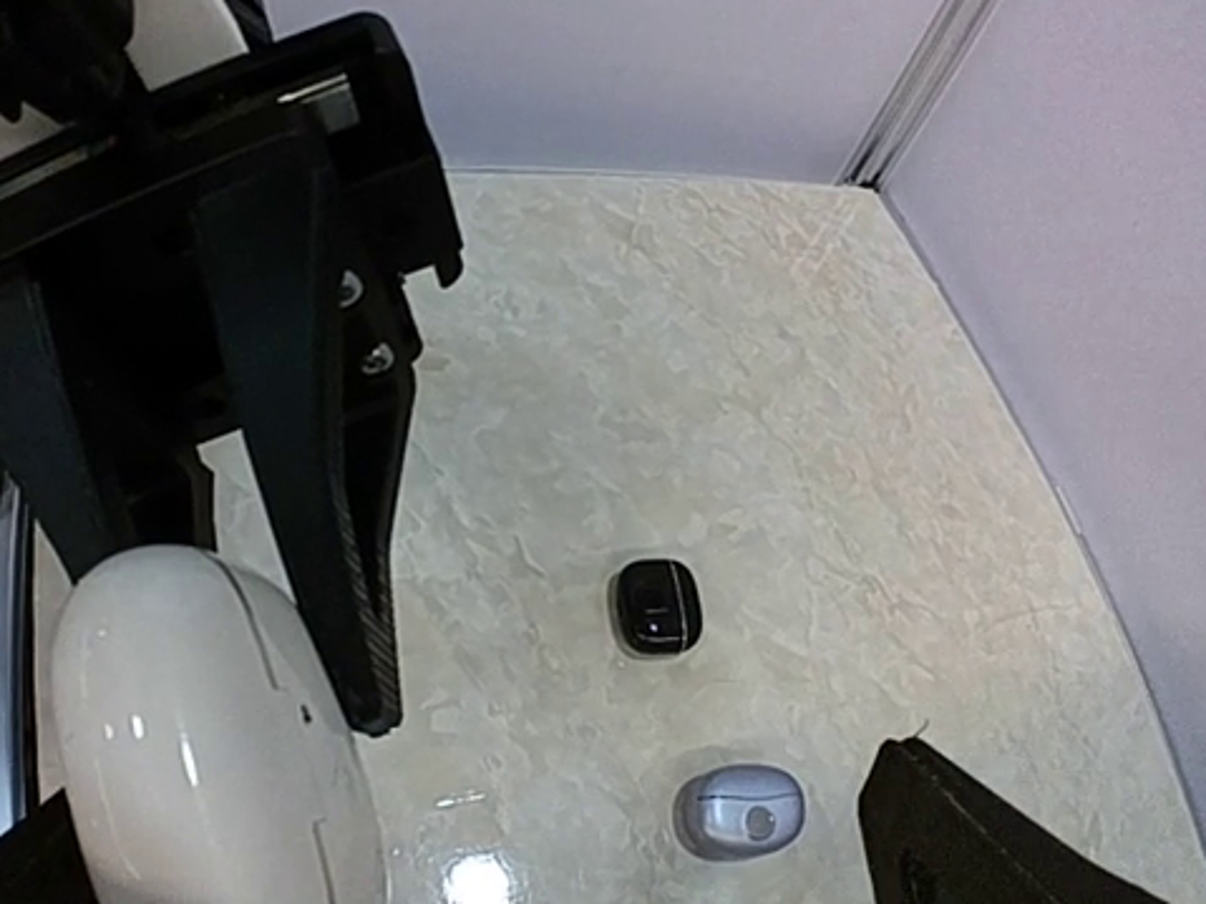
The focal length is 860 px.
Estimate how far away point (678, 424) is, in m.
0.538
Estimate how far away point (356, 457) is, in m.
0.146
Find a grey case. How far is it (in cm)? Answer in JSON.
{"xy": [741, 809], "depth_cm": 37.0}
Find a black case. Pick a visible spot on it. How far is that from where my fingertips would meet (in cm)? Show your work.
Where the fingertips would meet: pixel (512, 809), depth ≈ 9.3 cm
Black case: pixel (655, 605), depth ≈ 43.8 cm
Ahead = object depth − fingertip depth = 43.8 − 9.3 = 34.5 cm
Right of the fingertips ≈ 8.0 cm
Down from the fingertips ≈ 7.3 cm
Distance = √(ahead² + right² + down²) = √(34.5² + 8.0² + 7.3²) = 36.2 cm
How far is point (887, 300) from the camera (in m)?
0.669
